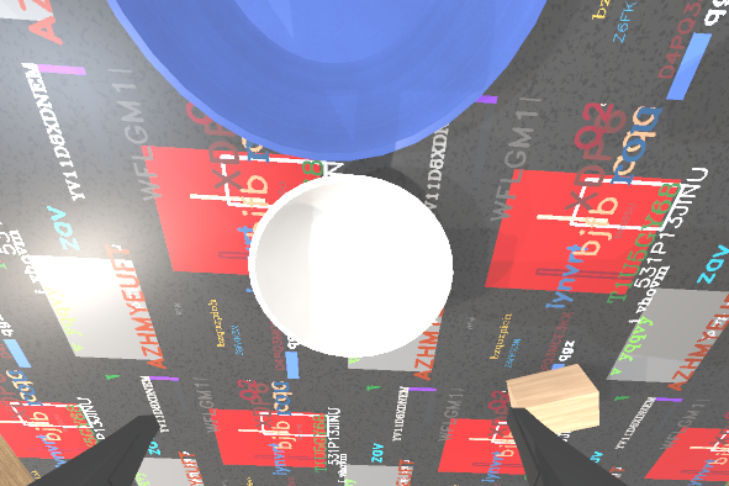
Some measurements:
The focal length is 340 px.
Q: What's the z-distance of the block from the camera? Measure in cm.
A: around 20.9cm
Q: You're trying to reach the block. Move left or right?
A: right
Q: How far is the bowl at (350, 265) from my fingertips? Measure in cm.
A: around 9.9cm
Q: how far do the fingers have to go forward to get to the spot at pixel (122, 284)
Measure in cm.
A: around 10.4cm
Q: Sighting down the gripper, is the spot at pixel (205, 58) within 5cm of that line? Yes or no?
A: no
